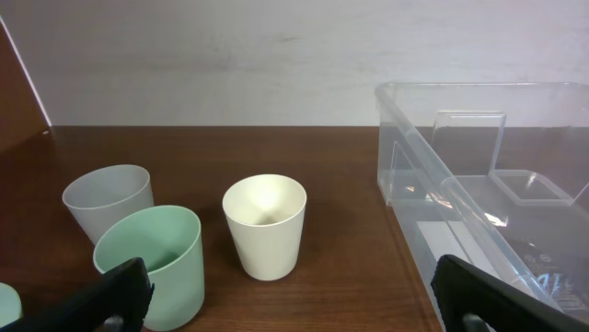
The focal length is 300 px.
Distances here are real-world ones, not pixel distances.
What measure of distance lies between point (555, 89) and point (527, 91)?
0.03 meters

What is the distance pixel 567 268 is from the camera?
0.992 feet

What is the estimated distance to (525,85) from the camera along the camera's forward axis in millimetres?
384

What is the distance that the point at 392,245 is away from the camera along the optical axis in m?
0.34

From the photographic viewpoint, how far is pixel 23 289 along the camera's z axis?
293 millimetres

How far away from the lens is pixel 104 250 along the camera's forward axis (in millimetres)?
227

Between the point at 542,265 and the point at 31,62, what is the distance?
88.6 cm

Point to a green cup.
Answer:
[151, 263]

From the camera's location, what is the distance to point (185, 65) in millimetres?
581

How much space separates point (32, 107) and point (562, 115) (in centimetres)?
93.4

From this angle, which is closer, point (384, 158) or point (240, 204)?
point (240, 204)

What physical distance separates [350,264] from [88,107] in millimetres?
633

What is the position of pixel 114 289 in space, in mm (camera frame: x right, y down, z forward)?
(-47, 32, 77)

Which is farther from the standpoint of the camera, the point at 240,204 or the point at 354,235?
the point at 354,235

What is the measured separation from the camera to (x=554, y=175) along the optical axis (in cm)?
42.2

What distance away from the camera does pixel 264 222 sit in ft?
1.07

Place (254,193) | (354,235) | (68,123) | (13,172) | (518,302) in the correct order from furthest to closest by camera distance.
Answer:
1. (68,123)
2. (13,172)
3. (354,235)
4. (254,193)
5. (518,302)

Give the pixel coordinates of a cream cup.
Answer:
(265, 224)

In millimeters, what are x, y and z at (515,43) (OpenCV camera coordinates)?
(401, -223, 537)
